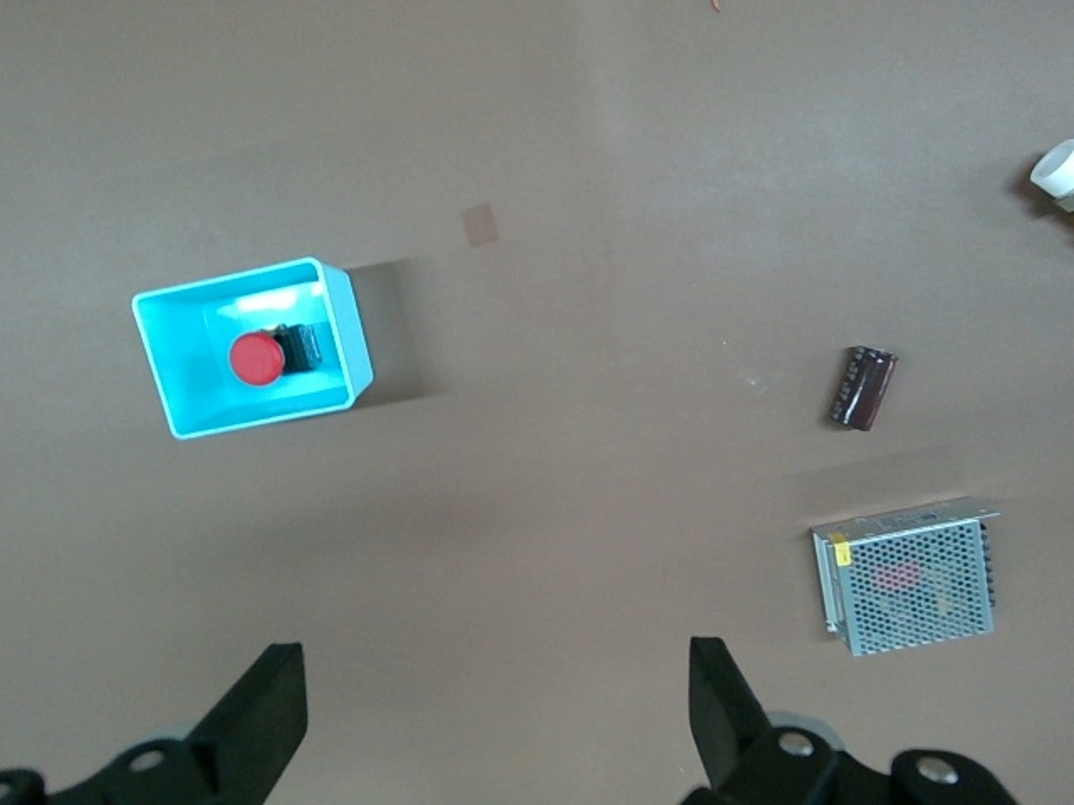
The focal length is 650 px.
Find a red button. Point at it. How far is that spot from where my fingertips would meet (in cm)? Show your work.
Where the fingertips would meet: at (501, 655), depth ≈ 16.4 cm
Red button: at (255, 351), depth ≈ 45.3 cm
Ahead = object depth − fingertip depth = 45.3 − 16.4 = 28.9 cm
Right of the fingertips ≈ -19.0 cm
Down from the fingertips ≈ -10.3 cm
Straight-line distance = √(ahead² + right² + down²) = √(28.9² + (-19.0)² + (-10.3)²) = 36.1 cm
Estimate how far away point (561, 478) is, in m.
0.539
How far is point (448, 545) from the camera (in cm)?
55.7
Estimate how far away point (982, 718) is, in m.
0.555
